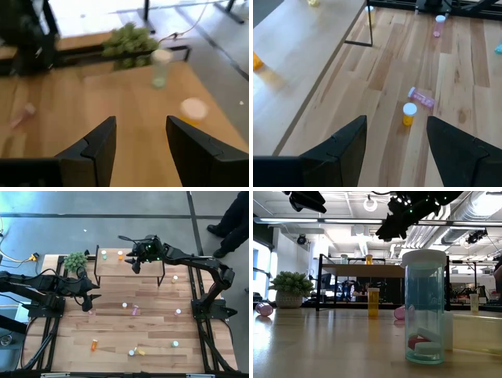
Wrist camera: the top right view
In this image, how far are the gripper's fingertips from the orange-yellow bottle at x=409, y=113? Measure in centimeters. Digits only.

22

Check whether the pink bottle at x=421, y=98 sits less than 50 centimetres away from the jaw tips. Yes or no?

yes

